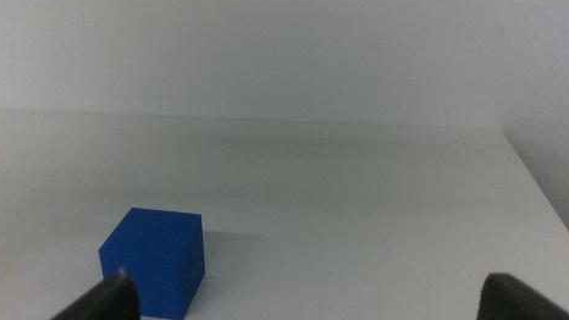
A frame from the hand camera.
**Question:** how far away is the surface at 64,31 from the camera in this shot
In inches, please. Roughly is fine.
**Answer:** about 24 inches

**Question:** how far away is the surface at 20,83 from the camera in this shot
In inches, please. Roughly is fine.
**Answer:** about 25 inches

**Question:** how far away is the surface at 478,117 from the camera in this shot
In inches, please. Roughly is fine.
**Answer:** about 25 inches

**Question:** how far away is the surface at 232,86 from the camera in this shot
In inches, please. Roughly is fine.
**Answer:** about 25 inches

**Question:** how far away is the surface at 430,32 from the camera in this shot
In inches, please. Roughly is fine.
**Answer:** about 23 inches

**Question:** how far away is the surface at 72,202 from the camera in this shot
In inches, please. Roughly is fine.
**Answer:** about 19 inches

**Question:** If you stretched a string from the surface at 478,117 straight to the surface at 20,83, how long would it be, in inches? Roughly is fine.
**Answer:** about 21 inches

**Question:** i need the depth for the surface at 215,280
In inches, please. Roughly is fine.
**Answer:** about 15 inches

